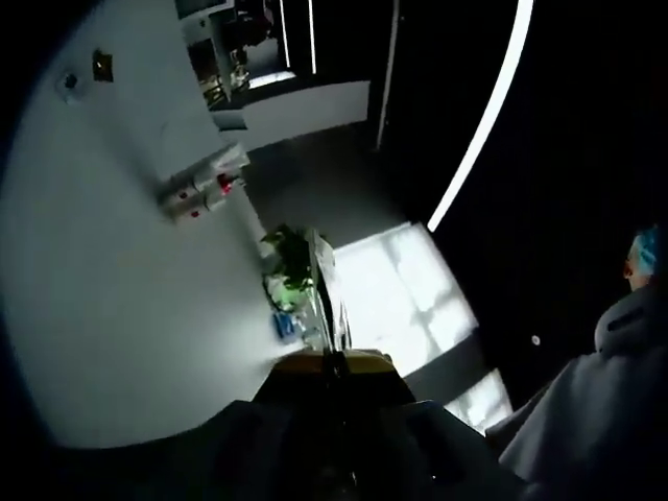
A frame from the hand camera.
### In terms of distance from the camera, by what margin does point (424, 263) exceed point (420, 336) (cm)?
about 44 centimetres

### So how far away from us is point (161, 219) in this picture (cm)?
about 30 centimetres

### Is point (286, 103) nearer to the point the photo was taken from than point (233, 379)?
nope

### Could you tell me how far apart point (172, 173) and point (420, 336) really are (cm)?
about 272 centimetres

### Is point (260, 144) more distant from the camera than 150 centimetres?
yep

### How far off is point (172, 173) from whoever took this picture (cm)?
about 37 centimetres

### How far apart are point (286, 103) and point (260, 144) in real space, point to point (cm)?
about 71 centimetres

